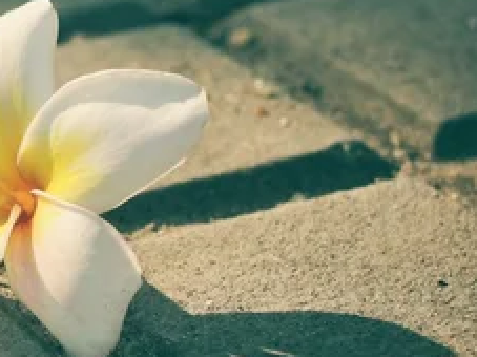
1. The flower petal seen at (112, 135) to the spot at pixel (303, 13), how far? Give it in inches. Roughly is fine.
5 in
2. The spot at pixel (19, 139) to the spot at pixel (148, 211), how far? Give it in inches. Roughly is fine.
2 in
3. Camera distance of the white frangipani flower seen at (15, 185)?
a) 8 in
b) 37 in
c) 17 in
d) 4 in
c
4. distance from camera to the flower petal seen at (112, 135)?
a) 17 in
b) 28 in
a
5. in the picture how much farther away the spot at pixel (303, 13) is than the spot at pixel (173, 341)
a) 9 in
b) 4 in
b
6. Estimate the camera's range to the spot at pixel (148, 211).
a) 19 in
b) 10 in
a
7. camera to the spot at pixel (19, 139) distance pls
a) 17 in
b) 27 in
a
